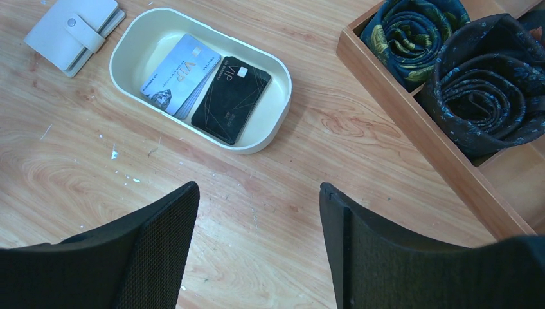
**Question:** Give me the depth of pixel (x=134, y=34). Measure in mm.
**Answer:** approximately 296 mm

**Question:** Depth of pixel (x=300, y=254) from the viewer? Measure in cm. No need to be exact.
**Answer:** approximately 28 cm

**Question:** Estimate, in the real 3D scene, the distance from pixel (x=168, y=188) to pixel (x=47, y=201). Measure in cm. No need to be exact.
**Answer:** approximately 15 cm

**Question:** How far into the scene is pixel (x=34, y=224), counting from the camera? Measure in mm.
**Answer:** approximately 309 mm

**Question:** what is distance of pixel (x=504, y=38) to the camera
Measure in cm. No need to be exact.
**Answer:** approximately 22 cm

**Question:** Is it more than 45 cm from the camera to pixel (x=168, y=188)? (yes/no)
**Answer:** no

